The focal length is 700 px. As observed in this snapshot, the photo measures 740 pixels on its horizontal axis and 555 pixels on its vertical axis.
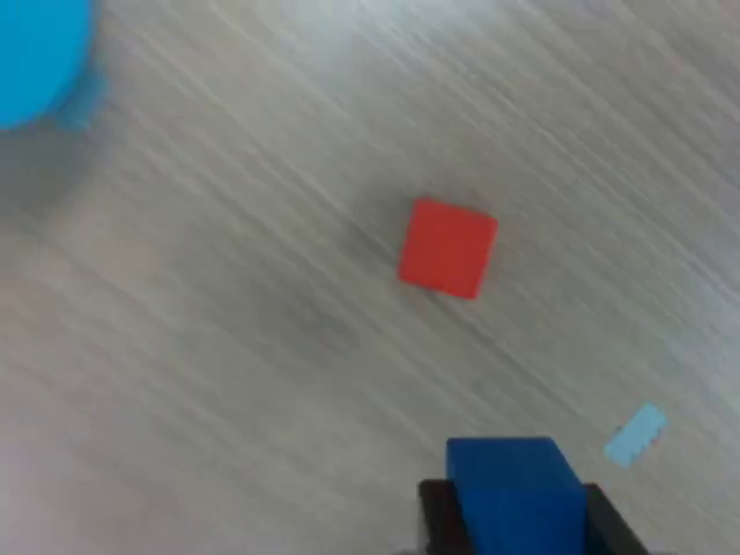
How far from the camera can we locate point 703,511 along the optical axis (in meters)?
0.248

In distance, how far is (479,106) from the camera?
0.225 m

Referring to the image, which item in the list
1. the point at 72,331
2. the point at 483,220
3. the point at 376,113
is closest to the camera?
the point at 483,220

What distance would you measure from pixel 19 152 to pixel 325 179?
4.16 inches

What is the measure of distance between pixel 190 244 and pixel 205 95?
50 millimetres

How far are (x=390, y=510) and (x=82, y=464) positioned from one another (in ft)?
0.384

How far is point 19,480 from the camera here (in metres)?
0.274

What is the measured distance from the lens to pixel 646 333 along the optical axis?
0.236 metres

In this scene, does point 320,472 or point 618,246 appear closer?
point 618,246

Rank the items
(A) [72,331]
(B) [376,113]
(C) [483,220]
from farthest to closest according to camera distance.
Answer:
(A) [72,331] → (B) [376,113] → (C) [483,220]

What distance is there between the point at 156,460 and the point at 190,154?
115mm

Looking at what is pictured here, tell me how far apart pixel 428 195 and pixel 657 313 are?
0.277 feet

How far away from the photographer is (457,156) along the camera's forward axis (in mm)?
229

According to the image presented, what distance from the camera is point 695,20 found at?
0.699 ft

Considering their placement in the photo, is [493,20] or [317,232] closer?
[493,20]

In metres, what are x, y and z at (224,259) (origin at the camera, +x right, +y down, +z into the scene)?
(-0.050, -0.007, 0.245)

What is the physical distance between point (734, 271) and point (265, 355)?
0.158 m

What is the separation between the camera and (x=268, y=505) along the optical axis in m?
0.265

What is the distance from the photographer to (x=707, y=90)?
217mm

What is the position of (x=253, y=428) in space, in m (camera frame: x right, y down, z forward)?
(-0.042, 0.054, 0.258)

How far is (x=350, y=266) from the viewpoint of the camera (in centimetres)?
24.1

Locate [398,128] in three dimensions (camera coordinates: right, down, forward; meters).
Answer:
(0.010, -0.049, 0.229)

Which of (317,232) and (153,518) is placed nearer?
(317,232)
